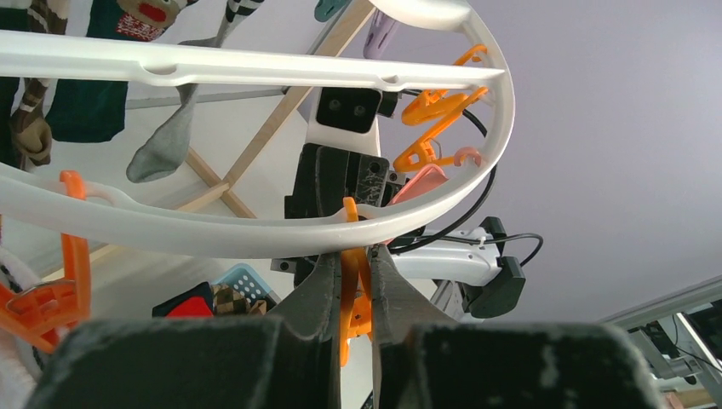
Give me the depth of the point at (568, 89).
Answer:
763 mm
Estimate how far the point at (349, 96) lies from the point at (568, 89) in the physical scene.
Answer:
702 mm
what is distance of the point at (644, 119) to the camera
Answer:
728 mm
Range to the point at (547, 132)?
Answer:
810 mm
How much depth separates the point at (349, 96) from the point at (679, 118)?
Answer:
460 mm
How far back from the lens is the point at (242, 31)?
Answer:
757 mm
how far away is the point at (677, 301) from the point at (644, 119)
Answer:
421 mm
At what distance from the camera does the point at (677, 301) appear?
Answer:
814 mm
